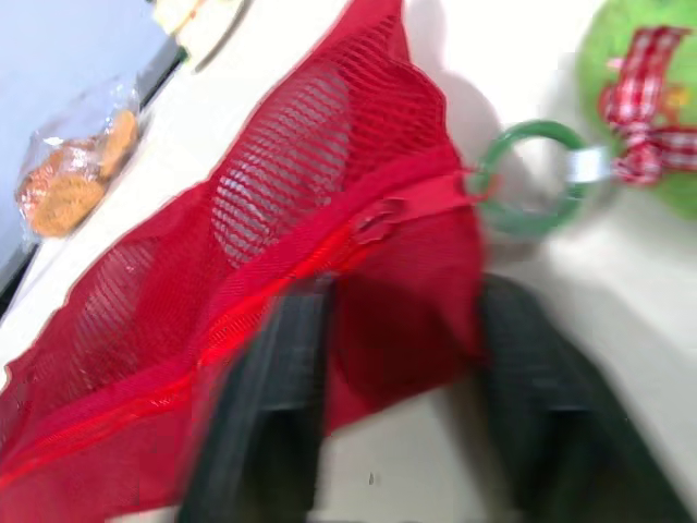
### camera to the point at (610, 296) distance pls
86 millimetres, roughly.

### So how far away from us is the point at (248, 180) in this picture?
Somewhere near 157 millimetres.

### Where along the depth axis is the point at (89, 349), counting from the camera?
183 millimetres or so.

### Range to the point at (138, 392)?
It's about 147 millimetres away.

### i need the depth for the point at (650, 107)
It's 78 millimetres away.

### From this vantage point, how far off is the point at (491, 340)?
About 70 millimetres from the camera.

### depth of the point at (601, 95)
Somewhere near 89 millimetres.

